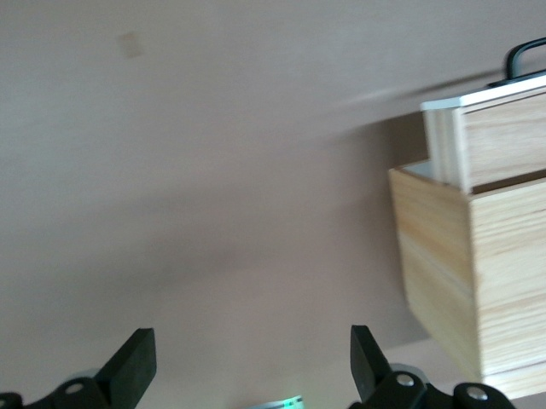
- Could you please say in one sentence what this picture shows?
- It shows a tilted view of a light wooden box-like object near a plain pale surface, with black gripper fingers at the bottom.
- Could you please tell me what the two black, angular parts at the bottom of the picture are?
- The gripper's fingers
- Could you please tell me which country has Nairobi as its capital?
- Nairobi is the capital of Kenya.
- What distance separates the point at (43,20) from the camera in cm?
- 42.6 cm
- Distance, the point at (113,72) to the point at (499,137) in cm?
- 49.6 cm
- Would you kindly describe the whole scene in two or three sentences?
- A plain, pale surface fills most of the view, with soft shadows across it and a small beige patch near the upper left. On the right is a light wooden box-like object with a pale-edged upper part and a black handle-like piece on top. Two black gripper fingers reach in from the bottom, and a small bit of something teal shows between them.
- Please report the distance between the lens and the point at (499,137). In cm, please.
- 38.0 cm
